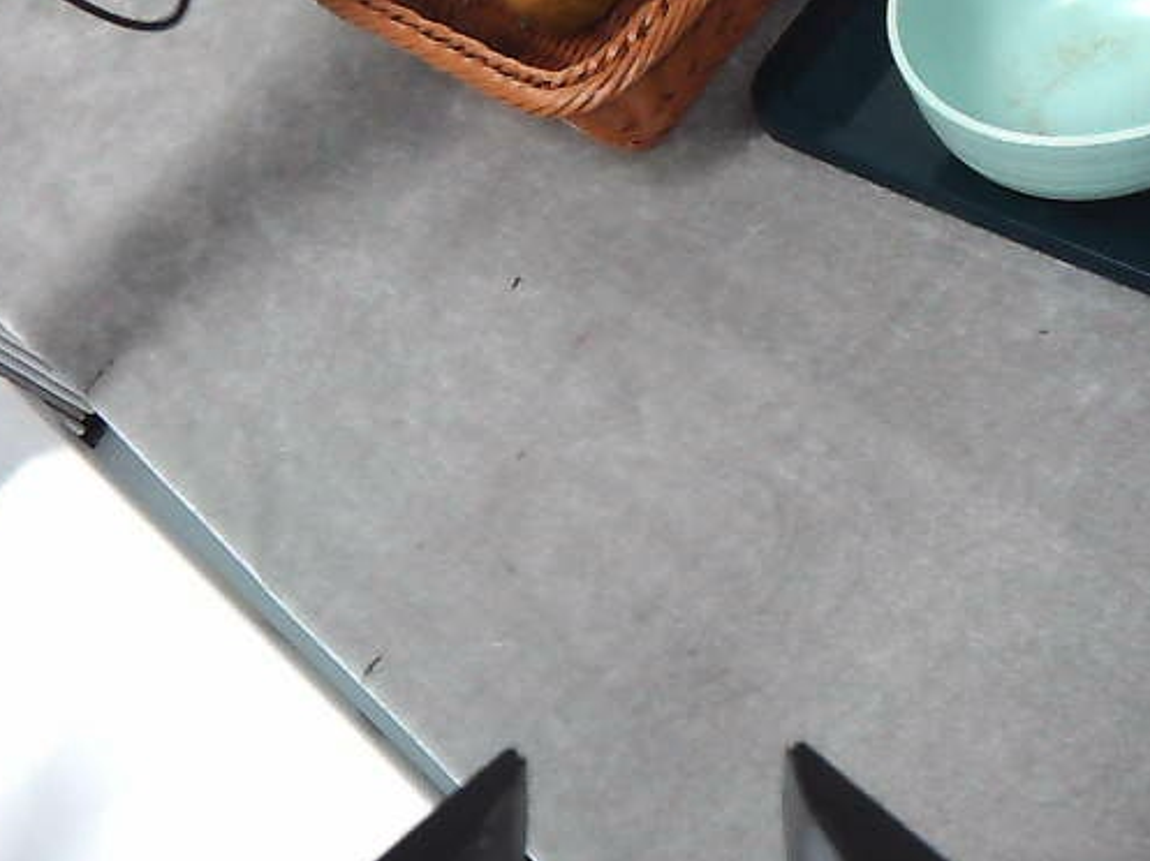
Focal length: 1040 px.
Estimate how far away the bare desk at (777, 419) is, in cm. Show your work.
Actual span ~ 25.4 cm
Edge pixels: (434, 774), (963, 228)
Span in pixels = sqrt((963 - 434)**2 + (774 - 228)**2) = 760 px
Distance from the camera = focal length * actual span / span in pixels = 1040 * 25.4 / 760 = 34.8 cm
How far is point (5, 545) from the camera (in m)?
0.46
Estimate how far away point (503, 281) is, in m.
0.41
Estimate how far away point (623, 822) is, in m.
0.32
